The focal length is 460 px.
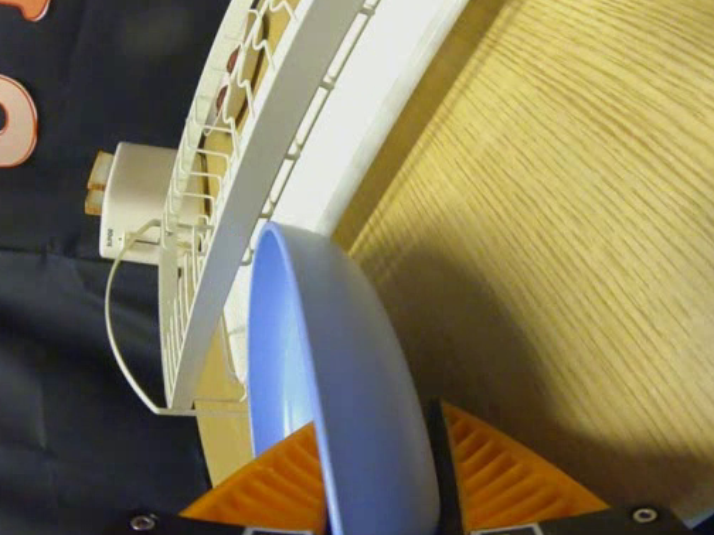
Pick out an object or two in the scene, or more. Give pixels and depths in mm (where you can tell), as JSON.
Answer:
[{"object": "dish rack", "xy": [305, 118]}, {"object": "plate", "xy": [333, 401], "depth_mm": 95}]

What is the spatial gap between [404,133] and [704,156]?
0.142m

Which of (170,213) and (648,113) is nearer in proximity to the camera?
(648,113)

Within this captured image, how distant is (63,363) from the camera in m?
0.815

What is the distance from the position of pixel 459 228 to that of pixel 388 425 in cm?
10.0

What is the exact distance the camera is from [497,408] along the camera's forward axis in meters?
0.149

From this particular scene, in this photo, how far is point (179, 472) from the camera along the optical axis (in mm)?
828

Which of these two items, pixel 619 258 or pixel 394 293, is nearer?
pixel 619 258

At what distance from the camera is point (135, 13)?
60.3 centimetres

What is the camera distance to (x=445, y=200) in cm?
18.0

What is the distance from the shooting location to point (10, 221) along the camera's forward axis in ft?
2.825

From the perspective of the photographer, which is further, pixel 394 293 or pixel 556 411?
pixel 394 293

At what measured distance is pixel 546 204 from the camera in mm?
134

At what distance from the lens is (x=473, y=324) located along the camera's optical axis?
163mm

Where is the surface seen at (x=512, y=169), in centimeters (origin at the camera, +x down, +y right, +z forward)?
(-3.8, 5.3, 14.8)

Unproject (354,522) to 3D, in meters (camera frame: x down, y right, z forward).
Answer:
(0.058, -0.001, 0.078)

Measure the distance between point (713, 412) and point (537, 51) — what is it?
0.140 meters

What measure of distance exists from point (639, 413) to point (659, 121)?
90mm
